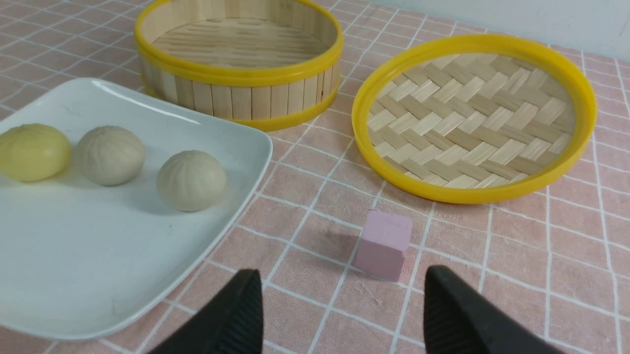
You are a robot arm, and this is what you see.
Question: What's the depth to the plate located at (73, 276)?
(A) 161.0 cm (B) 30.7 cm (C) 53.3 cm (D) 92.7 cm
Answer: B

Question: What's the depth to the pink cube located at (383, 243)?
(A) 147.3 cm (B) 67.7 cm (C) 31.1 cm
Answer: C

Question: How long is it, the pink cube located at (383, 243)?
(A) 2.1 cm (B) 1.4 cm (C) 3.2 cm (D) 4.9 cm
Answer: D

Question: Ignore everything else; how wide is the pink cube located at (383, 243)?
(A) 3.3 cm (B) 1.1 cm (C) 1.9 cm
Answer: A

